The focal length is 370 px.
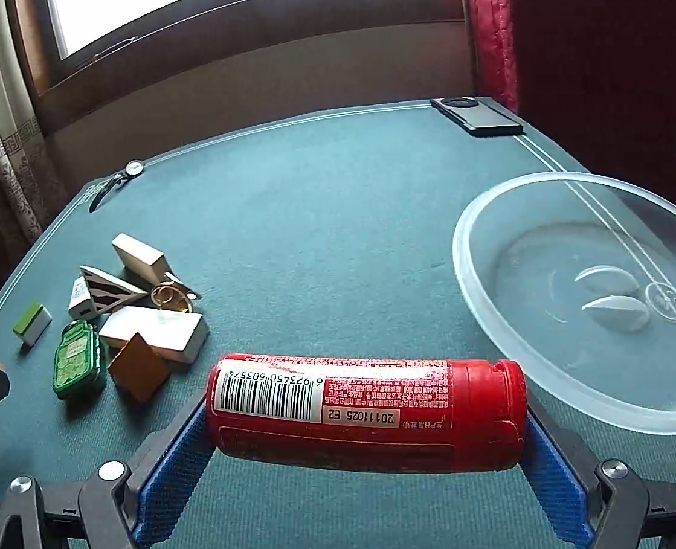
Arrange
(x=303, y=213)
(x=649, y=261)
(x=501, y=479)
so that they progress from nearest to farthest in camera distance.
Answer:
(x=501, y=479) < (x=649, y=261) < (x=303, y=213)

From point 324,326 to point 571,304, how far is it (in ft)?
0.516

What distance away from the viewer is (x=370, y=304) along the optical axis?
0.231 metres

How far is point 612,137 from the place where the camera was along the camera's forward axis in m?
0.468

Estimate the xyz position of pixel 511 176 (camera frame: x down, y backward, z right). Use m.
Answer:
(-0.097, -0.328, 0.168)

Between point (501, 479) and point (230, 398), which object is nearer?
point (230, 398)

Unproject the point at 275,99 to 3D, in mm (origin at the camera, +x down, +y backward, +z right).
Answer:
(-354, -691, -130)

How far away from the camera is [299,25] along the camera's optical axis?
0.604m

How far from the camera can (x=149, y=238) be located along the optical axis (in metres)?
0.353

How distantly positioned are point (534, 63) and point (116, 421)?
2.024ft

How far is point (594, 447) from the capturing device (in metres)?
0.134

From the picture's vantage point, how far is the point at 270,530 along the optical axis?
0.138 m

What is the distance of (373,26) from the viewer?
0.606 metres

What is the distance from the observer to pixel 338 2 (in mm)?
578

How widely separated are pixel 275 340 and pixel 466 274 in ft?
0.387

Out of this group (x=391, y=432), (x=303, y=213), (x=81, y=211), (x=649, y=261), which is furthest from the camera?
(x=81, y=211)

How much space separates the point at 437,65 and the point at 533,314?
63.4 centimetres

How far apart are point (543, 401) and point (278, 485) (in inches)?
5.42

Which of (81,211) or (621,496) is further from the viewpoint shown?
(81,211)

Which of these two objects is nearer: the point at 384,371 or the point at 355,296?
the point at 384,371

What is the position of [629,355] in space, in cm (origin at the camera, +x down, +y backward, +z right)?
(4.6, -16.3, 16.8)

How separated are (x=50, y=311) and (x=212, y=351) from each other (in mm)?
231

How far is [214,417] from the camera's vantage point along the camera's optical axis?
95mm
